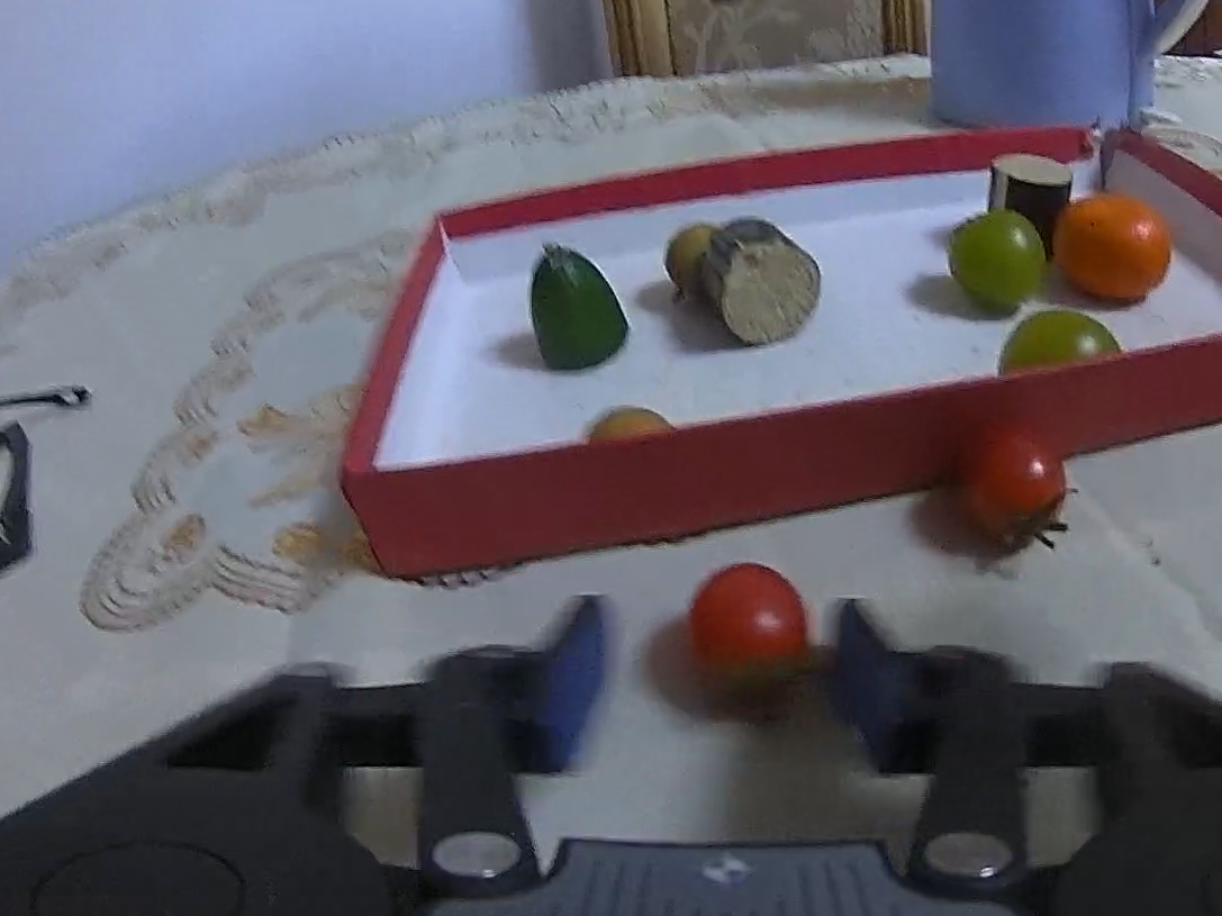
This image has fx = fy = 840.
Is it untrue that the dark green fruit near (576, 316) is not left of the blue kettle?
yes
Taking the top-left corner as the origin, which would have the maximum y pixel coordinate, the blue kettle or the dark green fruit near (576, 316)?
the dark green fruit
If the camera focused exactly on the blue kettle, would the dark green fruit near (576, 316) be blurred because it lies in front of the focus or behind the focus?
in front of the focus
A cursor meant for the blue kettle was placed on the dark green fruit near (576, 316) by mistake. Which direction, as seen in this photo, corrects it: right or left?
right
